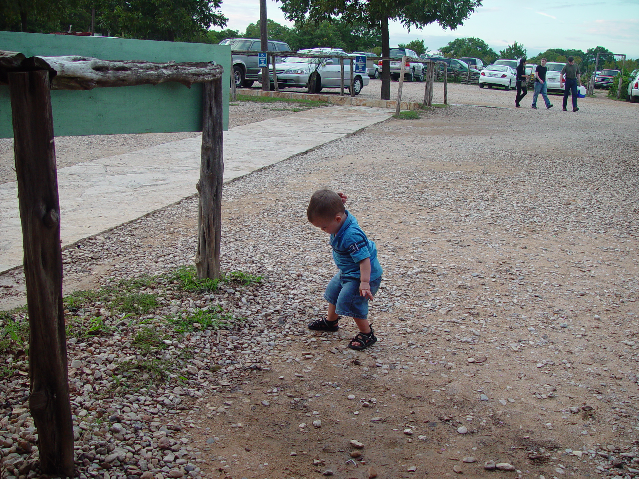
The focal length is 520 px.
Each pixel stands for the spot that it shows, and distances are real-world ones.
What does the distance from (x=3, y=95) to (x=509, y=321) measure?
3171 millimetres

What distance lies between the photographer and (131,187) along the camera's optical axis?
6445 millimetres

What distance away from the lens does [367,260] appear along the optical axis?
2.96m

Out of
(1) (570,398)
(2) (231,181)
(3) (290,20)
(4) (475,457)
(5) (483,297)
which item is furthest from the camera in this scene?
(3) (290,20)

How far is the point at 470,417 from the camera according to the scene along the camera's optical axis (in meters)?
2.55

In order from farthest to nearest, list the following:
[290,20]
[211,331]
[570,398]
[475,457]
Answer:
[290,20]
[211,331]
[570,398]
[475,457]

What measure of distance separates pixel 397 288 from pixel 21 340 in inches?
99.6

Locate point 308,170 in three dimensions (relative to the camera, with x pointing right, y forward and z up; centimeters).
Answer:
(-16, 780, 103)

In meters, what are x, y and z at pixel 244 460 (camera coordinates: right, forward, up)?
(-0.32, 2.21, -0.94)

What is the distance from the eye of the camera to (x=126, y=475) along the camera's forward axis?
210cm

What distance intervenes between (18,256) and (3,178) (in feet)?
10.1

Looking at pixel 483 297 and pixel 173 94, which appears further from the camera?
pixel 483 297

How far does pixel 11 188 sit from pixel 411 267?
475cm

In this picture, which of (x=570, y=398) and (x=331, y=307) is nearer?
(x=570, y=398)

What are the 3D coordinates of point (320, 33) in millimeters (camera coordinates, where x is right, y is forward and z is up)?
(79, 47250, 18731)

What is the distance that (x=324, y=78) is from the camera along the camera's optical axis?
62.3ft

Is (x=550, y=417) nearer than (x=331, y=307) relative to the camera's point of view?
Yes

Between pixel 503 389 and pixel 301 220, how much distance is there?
10.3ft

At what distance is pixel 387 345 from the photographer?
3229 mm

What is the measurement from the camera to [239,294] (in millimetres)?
3676

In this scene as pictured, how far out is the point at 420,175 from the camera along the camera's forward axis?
775 cm

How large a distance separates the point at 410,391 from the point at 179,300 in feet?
5.40

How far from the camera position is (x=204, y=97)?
3.22 metres
